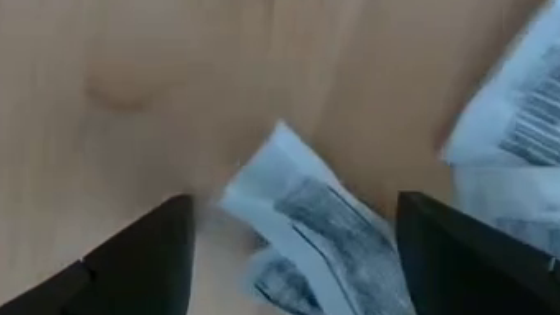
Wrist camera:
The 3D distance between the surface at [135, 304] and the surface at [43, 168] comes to 4.8cm.
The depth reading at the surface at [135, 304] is 6.8cm.
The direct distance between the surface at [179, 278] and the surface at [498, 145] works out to 6.5cm.
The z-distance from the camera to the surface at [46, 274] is 11.1cm.
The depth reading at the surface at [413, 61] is 10.5cm.
